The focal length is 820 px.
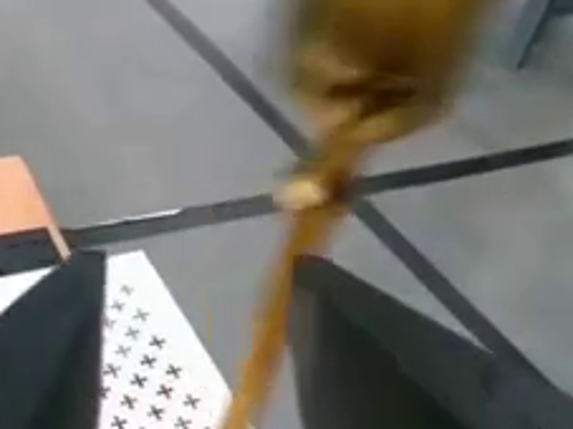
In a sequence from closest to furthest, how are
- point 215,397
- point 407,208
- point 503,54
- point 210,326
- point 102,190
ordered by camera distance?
1. point 215,397
2. point 210,326
3. point 102,190
4. point 407,208
5. point 503,54

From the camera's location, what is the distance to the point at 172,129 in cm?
230.7

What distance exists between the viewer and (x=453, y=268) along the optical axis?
218.4cm

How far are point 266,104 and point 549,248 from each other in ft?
2.889

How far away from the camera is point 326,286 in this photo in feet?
0.316

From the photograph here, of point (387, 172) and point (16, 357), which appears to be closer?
point (16, 357)

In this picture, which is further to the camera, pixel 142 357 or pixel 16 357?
pixel 142 357

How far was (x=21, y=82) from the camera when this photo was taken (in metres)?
2.311

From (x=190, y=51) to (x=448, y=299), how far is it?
3.887 ft

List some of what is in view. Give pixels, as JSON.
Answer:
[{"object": "candlestick", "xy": [342, 177]}]

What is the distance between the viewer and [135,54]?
259.5 cm

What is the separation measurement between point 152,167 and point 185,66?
57.9 centimetres

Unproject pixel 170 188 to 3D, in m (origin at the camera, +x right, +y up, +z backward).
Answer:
(-0.304, 0.069, -2.105)

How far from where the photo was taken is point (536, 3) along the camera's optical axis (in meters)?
3.237

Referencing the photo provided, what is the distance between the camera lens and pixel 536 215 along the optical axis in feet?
8.119

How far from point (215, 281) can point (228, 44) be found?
3.880ft

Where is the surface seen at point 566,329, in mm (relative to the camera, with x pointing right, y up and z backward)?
(643, -265, -2115)

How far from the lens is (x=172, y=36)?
274.8cm
